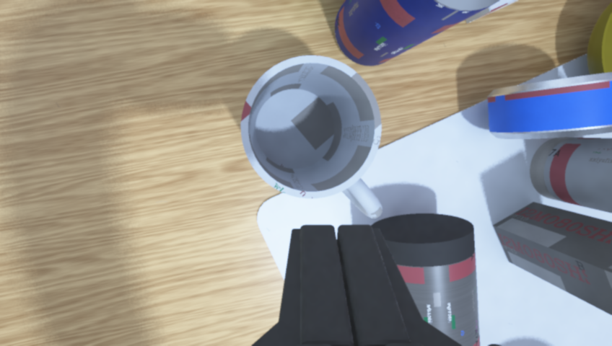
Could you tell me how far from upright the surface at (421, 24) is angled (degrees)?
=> 0 deg
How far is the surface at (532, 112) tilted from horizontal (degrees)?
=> 62 deg
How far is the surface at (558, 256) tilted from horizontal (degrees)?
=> 90 deg
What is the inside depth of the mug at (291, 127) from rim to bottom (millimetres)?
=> 83 mm
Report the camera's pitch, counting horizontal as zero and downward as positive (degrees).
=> 80 deg
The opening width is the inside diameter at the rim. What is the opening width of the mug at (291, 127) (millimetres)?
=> 65 mm
